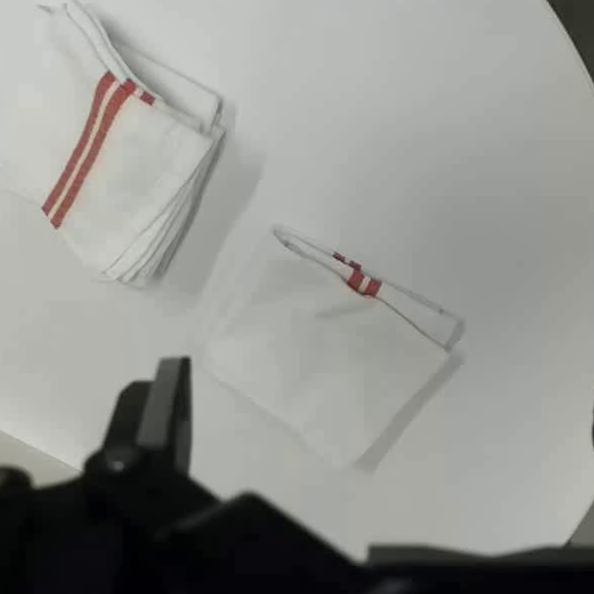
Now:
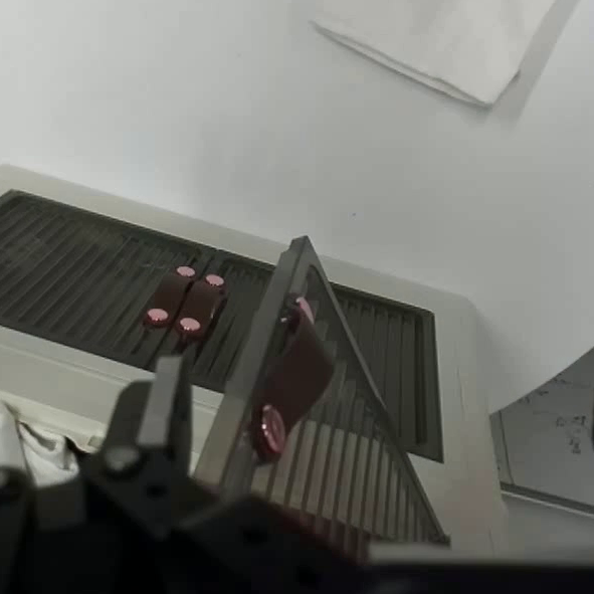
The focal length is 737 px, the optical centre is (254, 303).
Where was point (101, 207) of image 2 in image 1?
[1, 460]
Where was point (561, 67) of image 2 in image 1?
[414, 443]
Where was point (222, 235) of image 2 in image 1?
hidden
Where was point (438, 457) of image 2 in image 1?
out of view
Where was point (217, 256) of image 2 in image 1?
hidden
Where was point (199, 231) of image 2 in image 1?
hidden
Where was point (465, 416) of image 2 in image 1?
out of view
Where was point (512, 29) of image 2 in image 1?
[369, 413]
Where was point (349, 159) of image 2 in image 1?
[227, 464]
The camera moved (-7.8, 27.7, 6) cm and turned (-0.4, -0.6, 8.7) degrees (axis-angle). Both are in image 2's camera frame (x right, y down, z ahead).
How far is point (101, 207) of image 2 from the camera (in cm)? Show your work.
In image 1: (1, 460)
Lens distortion: small
With the camera's turn undone = (1, 460) rotated by (0.4, 0.6, -8.7) degrees = (36, 490)
Disparity in y = 490 − 207 = 283 px
Pixels from centre = 490 − 303 = 187 px
Depth = (focal length × move down − pixels from centre × move ahead) / disparity = (737 × 27.7 − 187 × 6) / 283 = (20414.9 − 1122) / 283 = 19292.9 / 283 = 68.2 cm
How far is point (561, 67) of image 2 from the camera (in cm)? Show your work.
In image 1: (414, 443)
Lens distortion: small
With the camera's turn undone = (414, 443) rotated by (0.4, 0.6, -8.7) degrees = (441, 412)
Disparity in y = 412 − 67 = 345 px
Pixels from centre = 412 − 303 = 109 px
Depth = (focal length × move down − pixels from centre × move ahead) / disparity = (737 × 27.7 − 109 × 6) / 345 = (20414.9 − 654) / 345 = 19760.9 / 345 = 57.3 cm
